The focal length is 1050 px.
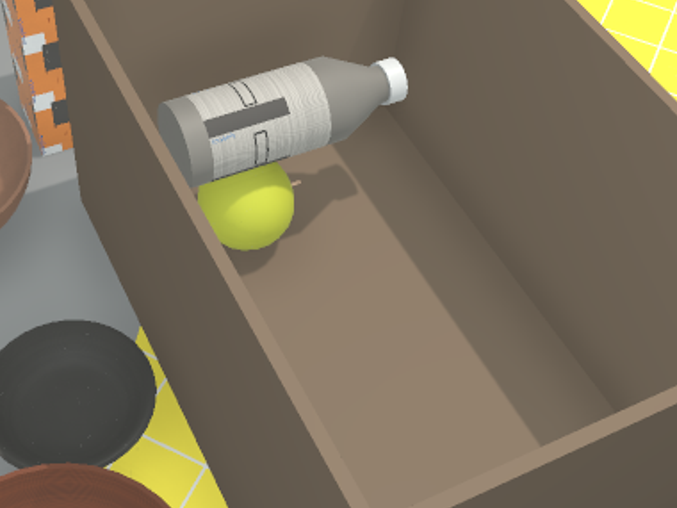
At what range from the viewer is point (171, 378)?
658 millimetres

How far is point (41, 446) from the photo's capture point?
633 millimetres

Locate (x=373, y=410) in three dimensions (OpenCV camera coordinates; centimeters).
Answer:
(2.2, 10.0, 67.5)

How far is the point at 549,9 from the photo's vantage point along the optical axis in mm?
612

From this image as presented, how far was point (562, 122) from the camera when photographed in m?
0.638

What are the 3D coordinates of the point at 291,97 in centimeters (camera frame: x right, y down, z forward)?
(-3.0, -10.0, 66.3)

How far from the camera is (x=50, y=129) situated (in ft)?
2.491

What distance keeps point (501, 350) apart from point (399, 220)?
4.88 inches

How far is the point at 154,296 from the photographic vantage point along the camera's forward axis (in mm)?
622

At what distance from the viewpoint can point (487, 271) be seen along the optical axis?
751mm

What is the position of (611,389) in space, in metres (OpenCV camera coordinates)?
(0.173, 0.086, 0.689)

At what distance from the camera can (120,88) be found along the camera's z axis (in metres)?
0.524

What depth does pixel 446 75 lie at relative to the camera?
2.426 ft
